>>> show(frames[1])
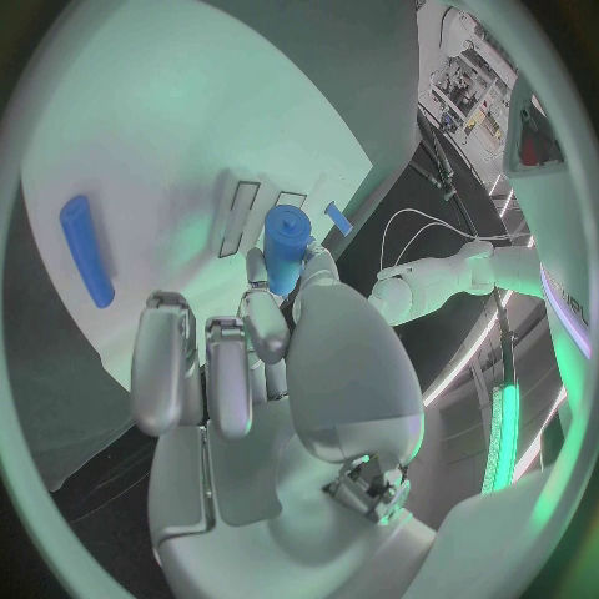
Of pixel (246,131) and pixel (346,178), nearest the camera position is pixel (246,131).
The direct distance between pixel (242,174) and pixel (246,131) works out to twenty-four millimetres.
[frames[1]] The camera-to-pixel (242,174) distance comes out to ninety-nine millimetres.
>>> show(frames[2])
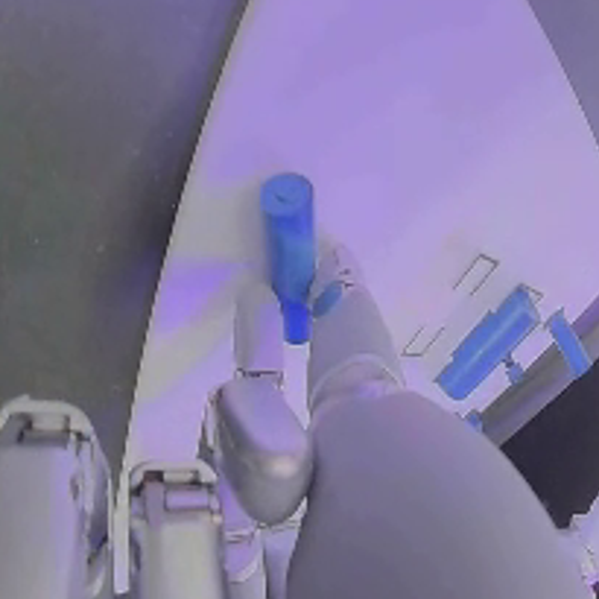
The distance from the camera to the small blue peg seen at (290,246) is one hundred nine millimetres.
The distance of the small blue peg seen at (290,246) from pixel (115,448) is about one hundred eight millimetres.
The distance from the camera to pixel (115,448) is one hundred fifty-five millimetres.
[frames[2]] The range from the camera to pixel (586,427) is six hundred seventy-seven millimetres.
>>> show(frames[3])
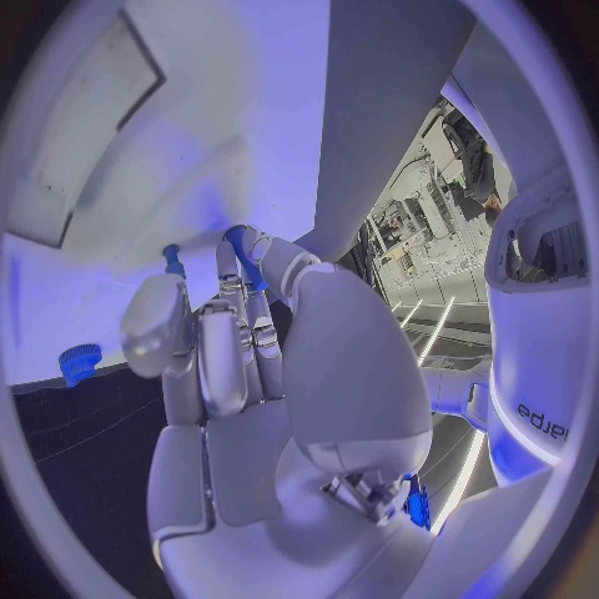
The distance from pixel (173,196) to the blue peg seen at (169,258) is thirty-five millimetres.
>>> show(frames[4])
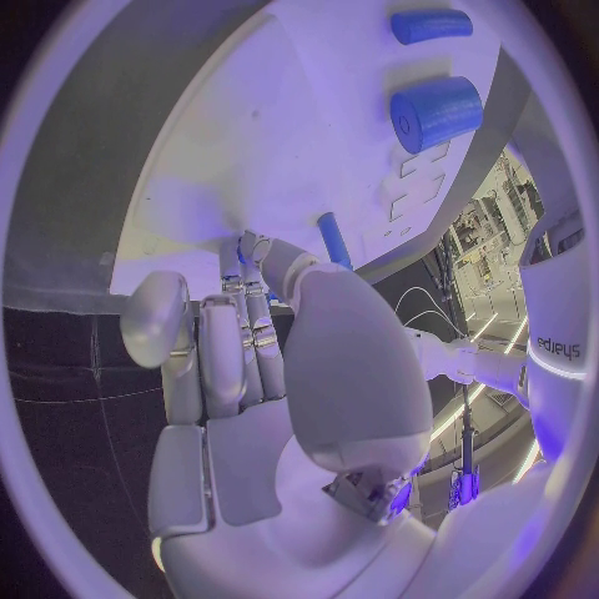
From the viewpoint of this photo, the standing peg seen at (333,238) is one hundred thirty-six millimetres away.
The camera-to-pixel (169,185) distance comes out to seventy-six millimetres.
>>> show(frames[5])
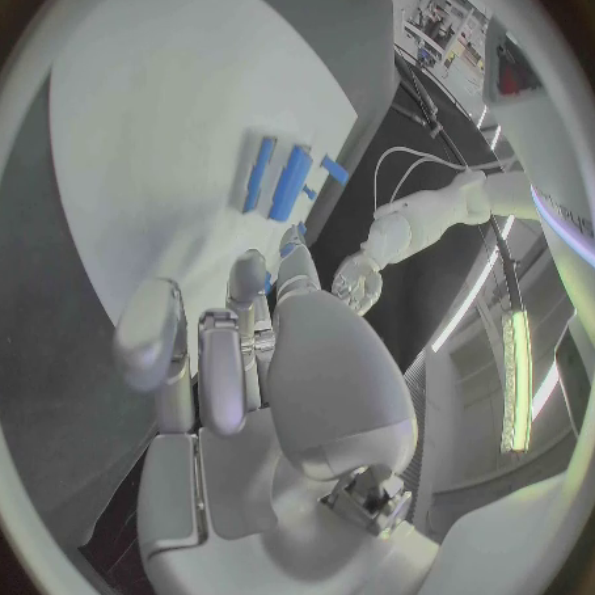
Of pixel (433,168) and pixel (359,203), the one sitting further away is pixel (359,203).
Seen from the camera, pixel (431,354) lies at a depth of one thousand nine hundred forty-three millimetres.
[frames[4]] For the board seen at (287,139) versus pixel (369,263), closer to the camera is the board seen at (287,139).
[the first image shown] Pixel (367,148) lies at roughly one hundred ninety-three millimetres from the camera.
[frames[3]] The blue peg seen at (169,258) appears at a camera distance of ninety-one millimetres.
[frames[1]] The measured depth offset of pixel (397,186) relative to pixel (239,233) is four hundred thirty-one millimetres.
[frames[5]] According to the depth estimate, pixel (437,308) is one thousand sixty-five millimetres from the camera.
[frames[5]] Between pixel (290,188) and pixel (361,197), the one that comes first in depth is pixel (290,188).
